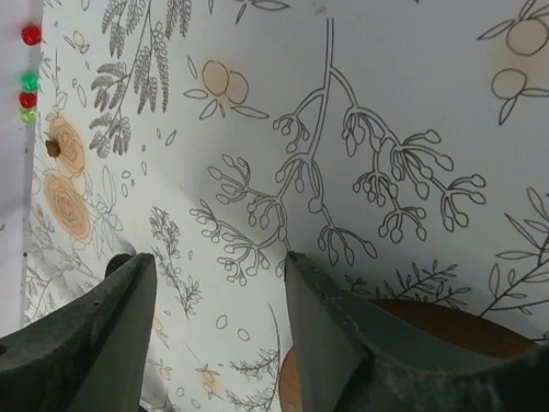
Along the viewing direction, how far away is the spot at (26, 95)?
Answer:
It's 23.8 cm away.
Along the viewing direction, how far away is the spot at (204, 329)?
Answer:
It's 20.5 cm away.
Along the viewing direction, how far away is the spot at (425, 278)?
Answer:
It's 12.7 cm away.
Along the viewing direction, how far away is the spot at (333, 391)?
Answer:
It's 8.7 cm away.
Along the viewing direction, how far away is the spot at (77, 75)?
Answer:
It's 17.9 cm away.
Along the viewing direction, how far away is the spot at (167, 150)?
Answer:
It's 16.6 cm away.
